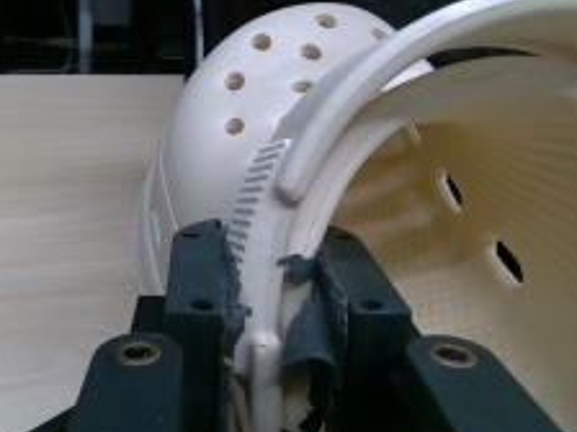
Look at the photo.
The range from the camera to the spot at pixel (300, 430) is 8 cm.
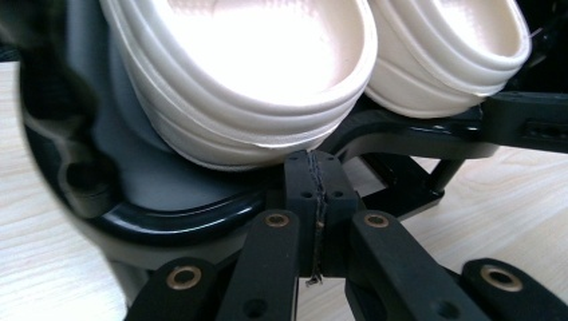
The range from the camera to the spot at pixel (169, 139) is 12 cm.
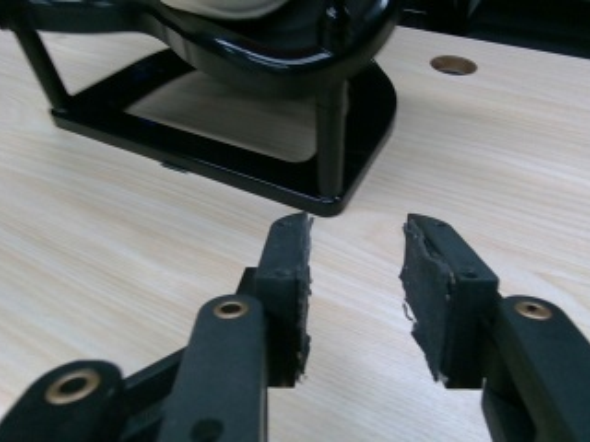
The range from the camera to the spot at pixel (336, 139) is 23 cm.
